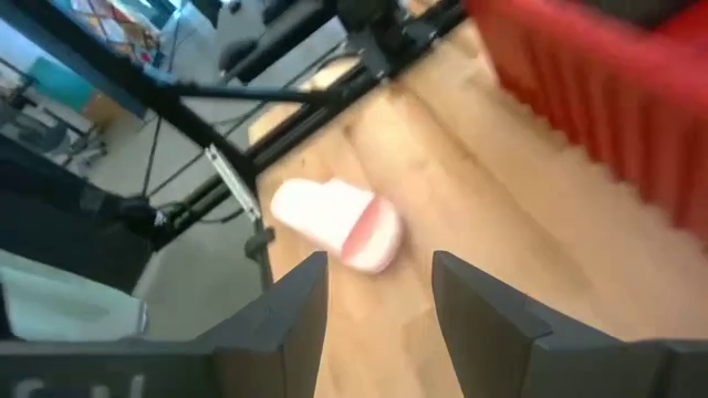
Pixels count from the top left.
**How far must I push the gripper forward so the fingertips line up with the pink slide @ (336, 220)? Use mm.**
324

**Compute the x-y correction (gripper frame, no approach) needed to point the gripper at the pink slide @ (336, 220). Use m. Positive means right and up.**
(-0.029, -0.128)

